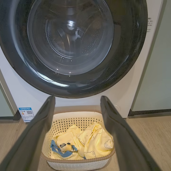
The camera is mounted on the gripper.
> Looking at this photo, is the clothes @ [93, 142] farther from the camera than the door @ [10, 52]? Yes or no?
yes
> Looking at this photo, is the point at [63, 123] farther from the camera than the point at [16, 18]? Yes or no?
yes
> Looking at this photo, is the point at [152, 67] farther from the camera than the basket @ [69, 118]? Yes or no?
no
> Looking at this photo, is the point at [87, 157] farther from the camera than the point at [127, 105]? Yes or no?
no
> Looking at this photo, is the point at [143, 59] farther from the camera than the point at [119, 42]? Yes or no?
yes
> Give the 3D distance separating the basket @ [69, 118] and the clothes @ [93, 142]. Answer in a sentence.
The segment joining the basket @ [69, 118] and the clothes @ [93, 142] has a length of 0.189 m.
